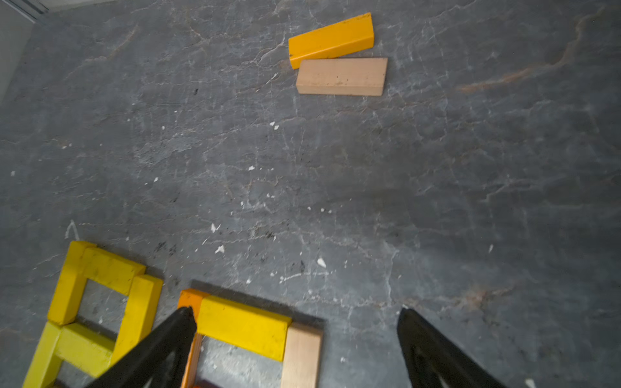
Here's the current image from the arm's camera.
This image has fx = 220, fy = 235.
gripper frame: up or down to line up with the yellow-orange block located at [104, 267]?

Down.

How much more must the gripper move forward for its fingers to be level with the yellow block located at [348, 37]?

21.0 cm.

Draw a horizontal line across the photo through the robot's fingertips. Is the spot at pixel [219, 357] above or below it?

Below.

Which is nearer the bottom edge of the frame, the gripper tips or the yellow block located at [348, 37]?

The gripper tips.

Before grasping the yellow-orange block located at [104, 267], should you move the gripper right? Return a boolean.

False

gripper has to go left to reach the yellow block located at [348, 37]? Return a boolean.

False

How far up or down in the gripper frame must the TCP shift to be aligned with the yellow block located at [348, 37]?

Up 12.4 cm.

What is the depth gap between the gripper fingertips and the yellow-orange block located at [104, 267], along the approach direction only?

13.0 cm.

